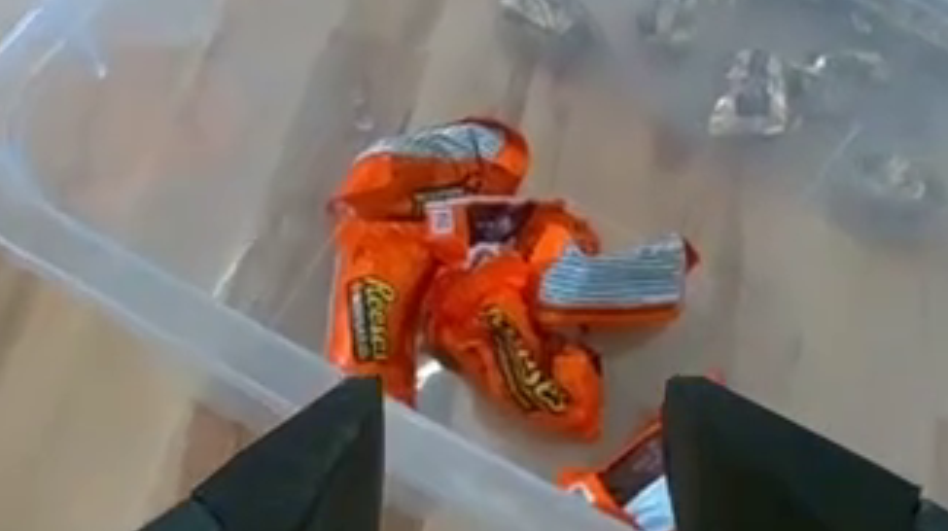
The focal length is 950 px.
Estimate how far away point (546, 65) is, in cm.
40.5
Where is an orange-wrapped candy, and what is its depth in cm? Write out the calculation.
Pixel: (383, 261)
Opposite edges: (333, 307), (418, 313)
Span in pixels = √((418 - 333)² + (313 - 307)²) = 85 px
True span ≈ 2.9 cm
Distance = focal length × true span / span in pixels = 950 × 2.9 / 85 = 32.4 cm
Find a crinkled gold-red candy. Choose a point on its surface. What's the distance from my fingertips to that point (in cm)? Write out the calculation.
Where the fingertips would meet: pixel (539, 424), depth ≈ 11.0 cm
Crinkled gold-red candy: pixel (520, 366), depth ≈ 31.3 cm
Ahead = object depth - fingertip depth = 31.3 - 11.0 = 20.3 cm
Right of the fingertips ≈ 1.3 cm
Down from the fingertips ≈ 1.6 cm
Total distance = √(ahead² + right² + down²) = √(20.3² + 1.3² + 1.6²) = 20.4 cm
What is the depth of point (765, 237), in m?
0.384
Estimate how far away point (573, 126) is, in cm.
39.4
